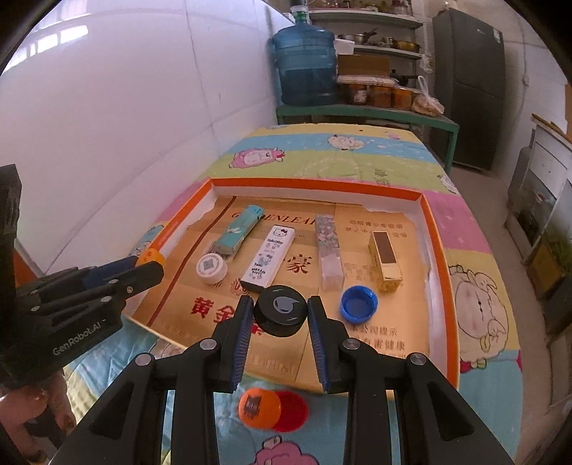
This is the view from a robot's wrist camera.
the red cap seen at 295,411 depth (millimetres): 112
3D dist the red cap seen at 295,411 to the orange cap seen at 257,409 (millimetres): 24
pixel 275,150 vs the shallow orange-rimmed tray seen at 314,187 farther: pixel 275,150
